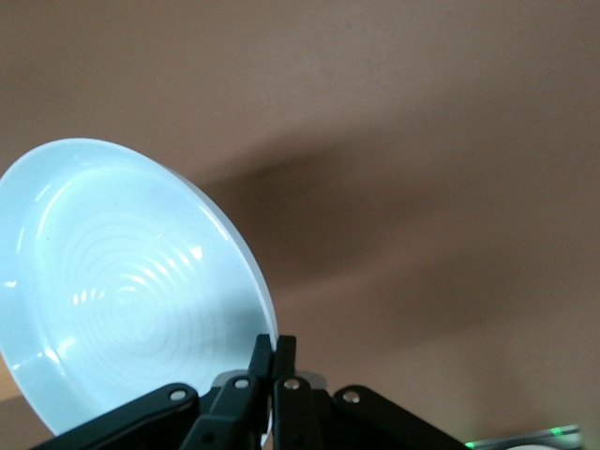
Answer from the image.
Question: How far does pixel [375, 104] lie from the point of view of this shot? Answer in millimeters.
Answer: It's about 439 mm away.

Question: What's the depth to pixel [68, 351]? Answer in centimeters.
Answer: It's roughly 20 cm from the lens.

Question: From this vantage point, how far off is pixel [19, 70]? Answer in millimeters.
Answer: Roughly 480 mm from the viewpoint.

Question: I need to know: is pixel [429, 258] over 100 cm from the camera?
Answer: no

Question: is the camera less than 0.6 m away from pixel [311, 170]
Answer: yes

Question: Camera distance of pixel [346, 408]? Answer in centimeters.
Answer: Close to 10 cm.

